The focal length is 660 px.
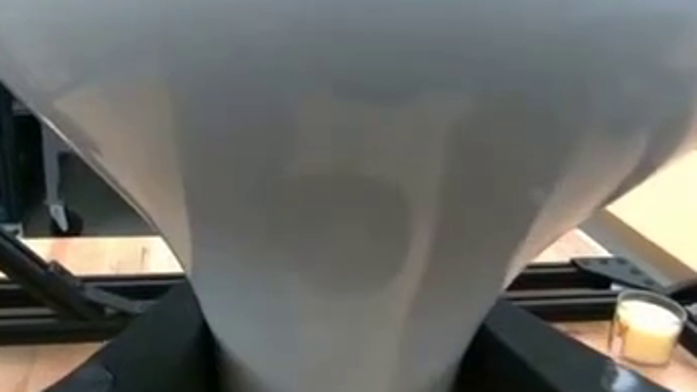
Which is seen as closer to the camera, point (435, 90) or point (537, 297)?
point (435, 90)

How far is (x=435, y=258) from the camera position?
0.214 feet

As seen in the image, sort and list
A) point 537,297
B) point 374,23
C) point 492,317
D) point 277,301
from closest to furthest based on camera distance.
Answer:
1. point 374,23
2. point 277,301
3. point 492,317
4. point 537,297

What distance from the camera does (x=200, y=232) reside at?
64 millimetres

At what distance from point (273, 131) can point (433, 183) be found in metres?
0.01

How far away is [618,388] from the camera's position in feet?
0.23

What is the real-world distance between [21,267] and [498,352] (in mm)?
453

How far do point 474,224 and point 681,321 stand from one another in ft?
1.83

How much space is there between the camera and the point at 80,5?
0.161ft

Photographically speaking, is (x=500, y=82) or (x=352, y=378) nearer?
(x=500, y=82)

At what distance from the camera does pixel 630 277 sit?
2.069 ft

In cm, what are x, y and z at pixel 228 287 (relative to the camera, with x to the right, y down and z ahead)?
(-1.3, 1.0, 7.0)

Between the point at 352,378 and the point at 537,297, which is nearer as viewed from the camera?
the point at 352,378

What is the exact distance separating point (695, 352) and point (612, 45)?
59.0 centimetres

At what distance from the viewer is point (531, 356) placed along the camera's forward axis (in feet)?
0.26

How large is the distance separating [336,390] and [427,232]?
0.03 meters

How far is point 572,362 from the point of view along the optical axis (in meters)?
0.08

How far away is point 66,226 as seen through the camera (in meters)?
2.08

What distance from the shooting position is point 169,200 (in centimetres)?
6.2

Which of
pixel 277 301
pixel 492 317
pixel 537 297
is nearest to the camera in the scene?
pixel 277 301

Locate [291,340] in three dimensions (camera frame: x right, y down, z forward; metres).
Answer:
(-0.007, 0.016, 0.073)

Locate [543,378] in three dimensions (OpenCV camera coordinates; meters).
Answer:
(0.021, 0.020, 0.074)
